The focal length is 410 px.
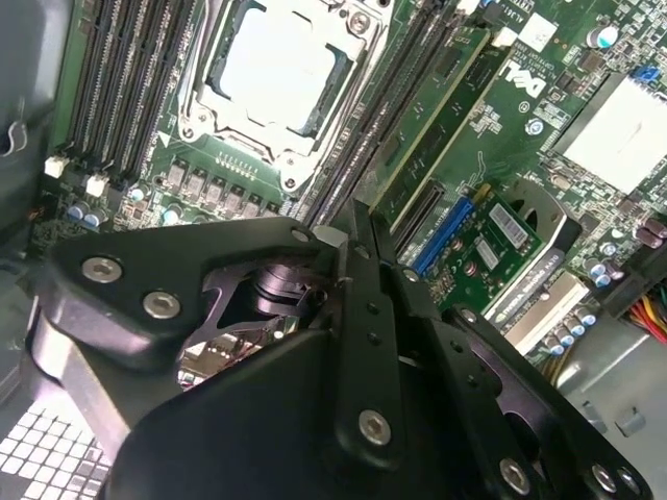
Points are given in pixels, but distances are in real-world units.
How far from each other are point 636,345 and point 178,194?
0.875 ft

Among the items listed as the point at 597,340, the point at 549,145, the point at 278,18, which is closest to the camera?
the point at 278,18

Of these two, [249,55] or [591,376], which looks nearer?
[249,55]

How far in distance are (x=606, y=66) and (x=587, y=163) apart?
44 mm

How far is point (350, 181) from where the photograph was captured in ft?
0.705

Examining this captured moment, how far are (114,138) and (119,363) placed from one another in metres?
0.168

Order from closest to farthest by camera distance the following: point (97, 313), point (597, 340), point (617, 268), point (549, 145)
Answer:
1. point (97, 313)
2. point (549, 145)
3. point (617, 268)
4. point (597, 340)

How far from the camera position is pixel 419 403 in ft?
0.277

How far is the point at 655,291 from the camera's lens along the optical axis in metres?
0.219

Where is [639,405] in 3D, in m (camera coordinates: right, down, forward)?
(0.162, 0.084, 0.215)

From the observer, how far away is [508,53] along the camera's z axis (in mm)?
158

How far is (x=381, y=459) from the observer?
0.061 m

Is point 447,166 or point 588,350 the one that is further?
point 588,350

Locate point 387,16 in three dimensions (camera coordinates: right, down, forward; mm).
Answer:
(24, -100, 177)

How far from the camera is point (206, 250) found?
0.092 meters

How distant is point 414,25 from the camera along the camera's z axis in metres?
0.179

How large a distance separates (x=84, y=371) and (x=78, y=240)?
0.079ft

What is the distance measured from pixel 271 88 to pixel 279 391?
15.2 centimetres

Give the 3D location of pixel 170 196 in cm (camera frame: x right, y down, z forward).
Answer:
(-8.7, -2.7, 22.1)

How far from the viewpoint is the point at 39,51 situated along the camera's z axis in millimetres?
181

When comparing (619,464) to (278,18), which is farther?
(278,18)

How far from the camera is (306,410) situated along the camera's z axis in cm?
7.0

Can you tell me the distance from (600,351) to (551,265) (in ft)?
0.431
